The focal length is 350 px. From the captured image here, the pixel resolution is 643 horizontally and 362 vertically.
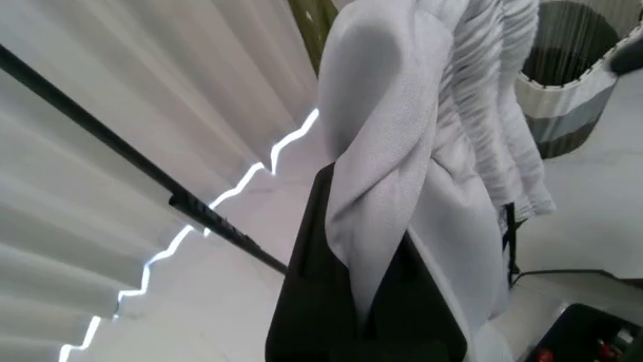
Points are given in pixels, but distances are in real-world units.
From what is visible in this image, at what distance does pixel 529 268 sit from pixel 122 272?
1.535 metres

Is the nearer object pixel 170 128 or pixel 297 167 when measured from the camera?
pixel 170 128

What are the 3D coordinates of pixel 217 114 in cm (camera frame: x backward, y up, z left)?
(-135.2, 26.3, 41.2)

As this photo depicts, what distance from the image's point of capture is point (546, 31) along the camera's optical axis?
1.164m

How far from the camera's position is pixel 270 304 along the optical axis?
123.4 cm

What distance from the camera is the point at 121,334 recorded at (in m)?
1.389

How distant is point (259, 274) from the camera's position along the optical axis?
131.6 centimetres

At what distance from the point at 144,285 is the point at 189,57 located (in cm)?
100.0

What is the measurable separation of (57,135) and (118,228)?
45.6 centimetres

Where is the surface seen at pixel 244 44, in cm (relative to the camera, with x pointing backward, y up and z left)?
(-126.4, 50.5, 28.7)

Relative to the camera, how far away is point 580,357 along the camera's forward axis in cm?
67.9

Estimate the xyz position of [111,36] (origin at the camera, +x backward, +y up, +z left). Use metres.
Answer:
(-0.998, 0.431, 0.626)

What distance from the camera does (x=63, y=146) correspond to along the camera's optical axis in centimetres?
106.6

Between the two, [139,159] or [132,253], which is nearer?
[139,159]

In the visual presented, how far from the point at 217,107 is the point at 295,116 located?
39.6cm

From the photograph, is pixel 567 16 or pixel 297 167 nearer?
pixel 567 16

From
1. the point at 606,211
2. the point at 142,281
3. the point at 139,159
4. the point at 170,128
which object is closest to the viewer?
the point at 139,159

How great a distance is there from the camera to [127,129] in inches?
46.30

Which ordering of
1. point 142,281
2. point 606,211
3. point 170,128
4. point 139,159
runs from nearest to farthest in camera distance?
point 139,159 → point 606,211 → point 170,128 → point 142,281

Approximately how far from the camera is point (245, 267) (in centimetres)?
136.0

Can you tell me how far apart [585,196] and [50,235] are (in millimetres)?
1784

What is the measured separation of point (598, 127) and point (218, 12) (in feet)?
4.322

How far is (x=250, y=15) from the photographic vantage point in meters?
1.218
